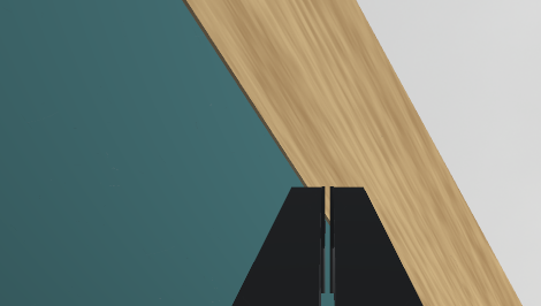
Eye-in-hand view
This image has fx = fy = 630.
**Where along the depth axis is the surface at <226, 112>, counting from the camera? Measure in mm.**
about 1108 millimeters

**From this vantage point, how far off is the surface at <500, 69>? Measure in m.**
about 0.218 meters

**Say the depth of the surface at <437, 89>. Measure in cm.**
about 22.4 centimeters

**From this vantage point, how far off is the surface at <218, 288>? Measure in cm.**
about 135.1 centimeters

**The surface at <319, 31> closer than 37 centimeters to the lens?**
yes

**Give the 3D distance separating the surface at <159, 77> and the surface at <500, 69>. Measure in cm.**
about 90.5 centimeters

